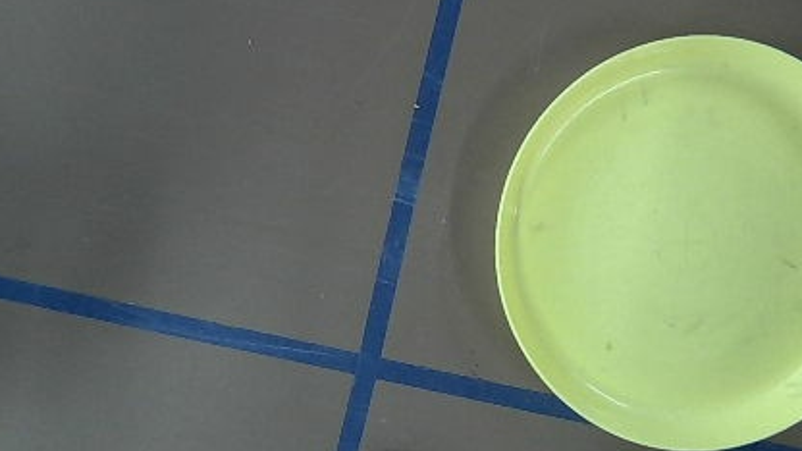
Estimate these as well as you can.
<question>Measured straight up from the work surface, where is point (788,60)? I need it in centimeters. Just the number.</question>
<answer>1.7</answer>
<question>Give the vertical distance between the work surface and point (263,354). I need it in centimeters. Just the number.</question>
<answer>0.0</answer>
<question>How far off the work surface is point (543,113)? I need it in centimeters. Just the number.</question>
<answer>1.6</answer>
